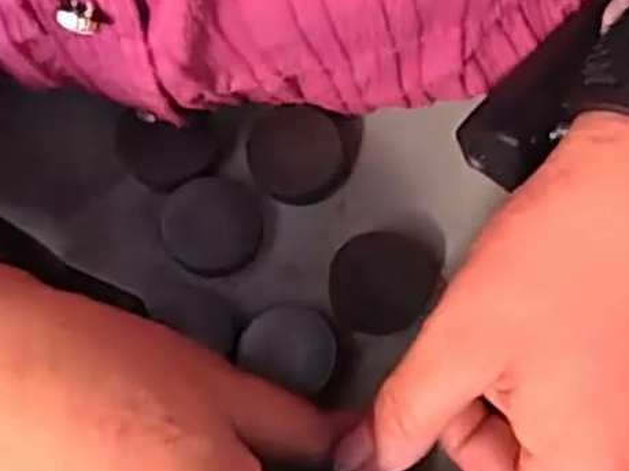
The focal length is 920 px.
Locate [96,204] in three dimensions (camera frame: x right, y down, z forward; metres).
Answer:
(-0.076, -0.011, 0.337)

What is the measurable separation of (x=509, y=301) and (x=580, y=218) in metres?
0.028

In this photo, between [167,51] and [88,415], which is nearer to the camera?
[88,415]

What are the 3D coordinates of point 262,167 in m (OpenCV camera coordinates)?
(-0.018, -0.024, 0.330)

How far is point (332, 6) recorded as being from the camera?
0.228 metres

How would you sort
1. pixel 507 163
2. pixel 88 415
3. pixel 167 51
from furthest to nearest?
pixel 507 163 > pixel 167 51 > pixel 88 415

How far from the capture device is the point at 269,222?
330mm

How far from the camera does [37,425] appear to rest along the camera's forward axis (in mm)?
219

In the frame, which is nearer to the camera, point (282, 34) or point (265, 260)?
point (282, 34)

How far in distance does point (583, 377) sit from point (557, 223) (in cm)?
4.0

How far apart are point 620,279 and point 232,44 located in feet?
0.399

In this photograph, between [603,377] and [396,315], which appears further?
[396,315]

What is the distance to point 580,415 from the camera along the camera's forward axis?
0.232 meters

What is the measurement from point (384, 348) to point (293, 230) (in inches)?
2.07

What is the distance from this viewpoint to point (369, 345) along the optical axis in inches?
12.57

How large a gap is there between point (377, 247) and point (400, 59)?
2.70 inches

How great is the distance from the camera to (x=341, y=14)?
0.231 meters

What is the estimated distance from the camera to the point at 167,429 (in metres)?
0.222

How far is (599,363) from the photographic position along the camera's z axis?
9.12 inches

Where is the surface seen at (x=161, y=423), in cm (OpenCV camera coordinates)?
(-3.5, 4.4, 22.2)

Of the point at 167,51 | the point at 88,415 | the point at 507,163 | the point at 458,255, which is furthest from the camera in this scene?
the point at 458,255

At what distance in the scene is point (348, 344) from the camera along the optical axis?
31.8cm
